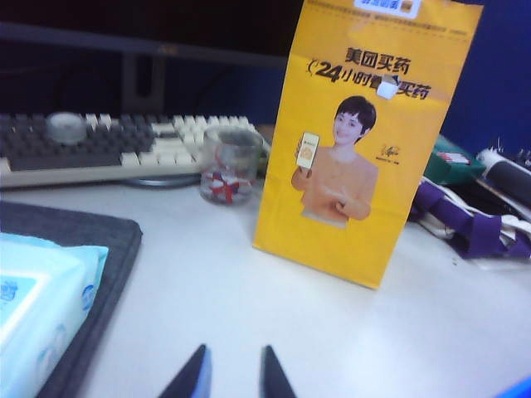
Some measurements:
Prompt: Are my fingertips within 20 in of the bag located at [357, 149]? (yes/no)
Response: Yes

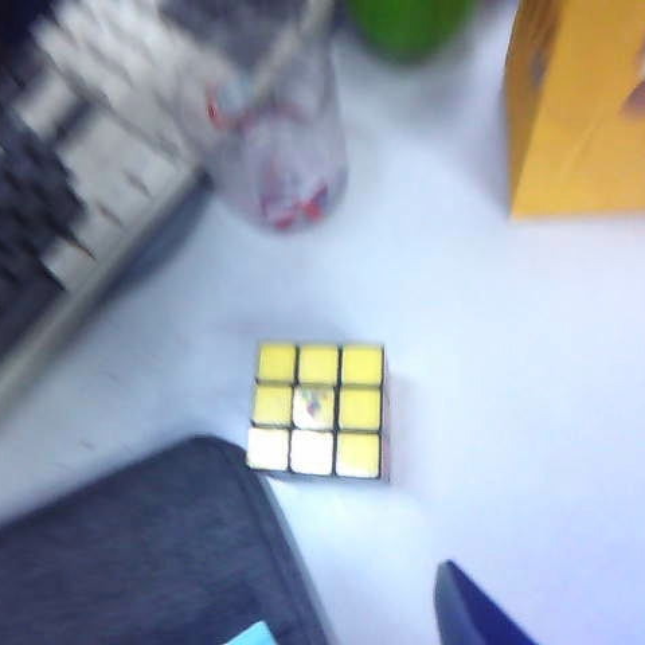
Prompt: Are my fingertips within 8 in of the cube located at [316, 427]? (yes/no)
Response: Yes

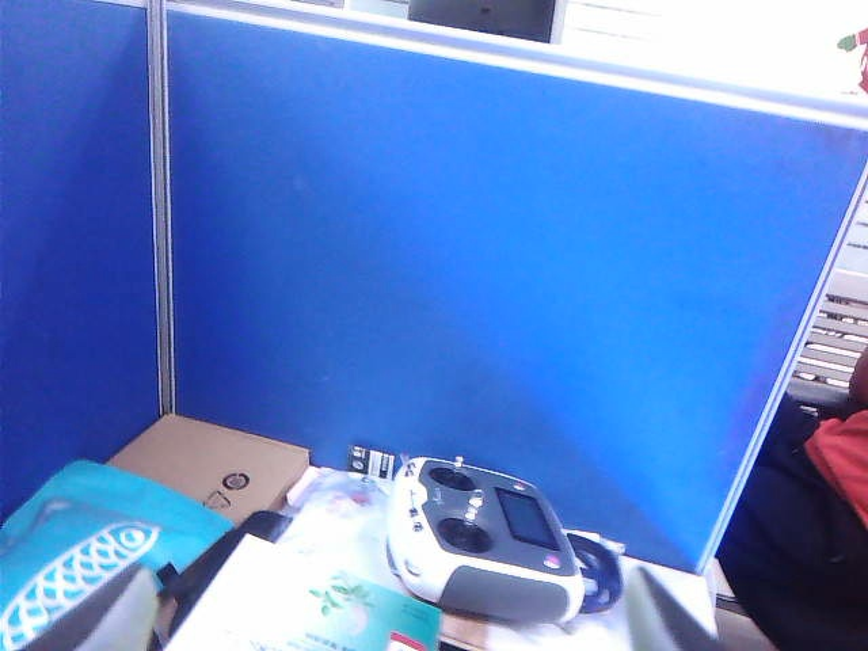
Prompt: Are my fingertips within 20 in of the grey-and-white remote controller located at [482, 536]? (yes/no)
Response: Yes

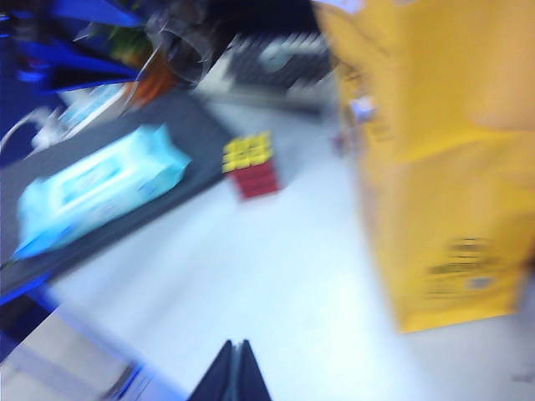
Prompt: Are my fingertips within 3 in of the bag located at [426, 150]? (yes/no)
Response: No

